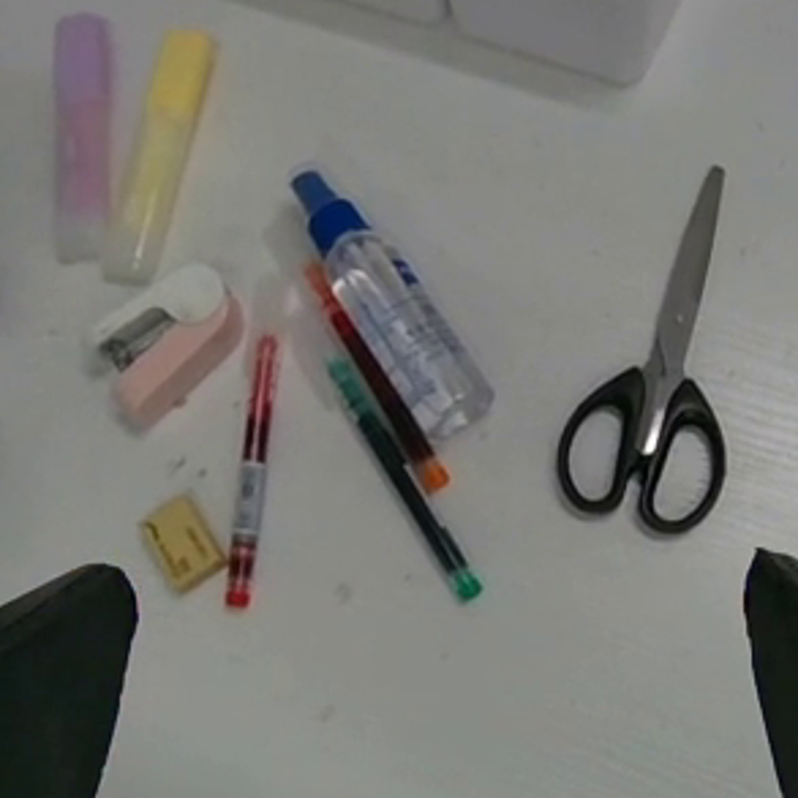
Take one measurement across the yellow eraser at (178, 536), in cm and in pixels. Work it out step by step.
Real size ≈ 3.3 cm
Endpoints: (163, 508), (202, 580)
Size in pixels = sqrt((202 - 163)^2 + (580 - 508)^2) = 82 px
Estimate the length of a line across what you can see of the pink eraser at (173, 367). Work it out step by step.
Real size ≈ 6.8 cm
Endpoints: (141, 428), (220, 282)
Size in pixels = sqrt((220 - 141)^2 + (428 - 282)^2) = 166 px
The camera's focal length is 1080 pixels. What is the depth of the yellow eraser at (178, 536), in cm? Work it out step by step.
Distance from the camera = focal length * real size / size in pixels = 1080 * 3.3 / 82 = 43.5 cm
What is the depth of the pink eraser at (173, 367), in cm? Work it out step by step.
Distance from the camera = focal length * real size / size in pixels = 1080 * 6.8 / 166 = 44.2 cm
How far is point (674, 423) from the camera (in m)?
0.418
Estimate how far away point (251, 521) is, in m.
0.426
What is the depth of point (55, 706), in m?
0.123
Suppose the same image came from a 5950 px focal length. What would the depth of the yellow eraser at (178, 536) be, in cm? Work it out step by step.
Distance from the camera = focal length * real size / size in pixels = 5950 * 3.3 / 82 = 239.5 cm
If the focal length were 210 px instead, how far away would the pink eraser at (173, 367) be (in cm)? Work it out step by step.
Distance from the camera = focal length * real size / size in pixels = 210 * 6.8 / 166 = 8.6 cm
